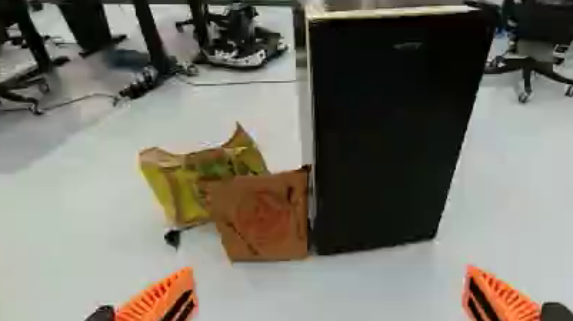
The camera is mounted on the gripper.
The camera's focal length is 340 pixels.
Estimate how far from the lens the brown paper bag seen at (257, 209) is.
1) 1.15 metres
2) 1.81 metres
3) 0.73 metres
1
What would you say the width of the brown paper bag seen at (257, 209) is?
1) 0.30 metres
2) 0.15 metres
1
